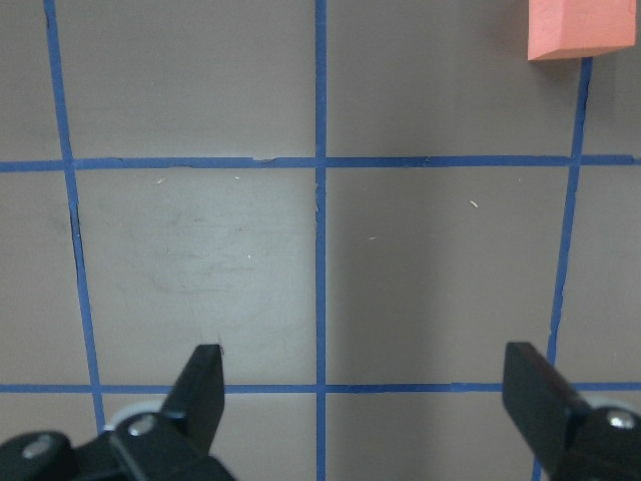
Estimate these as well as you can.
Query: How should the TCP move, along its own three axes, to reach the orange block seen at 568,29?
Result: right 0.168 m, then up 0.155 m, then forward 0.242 m
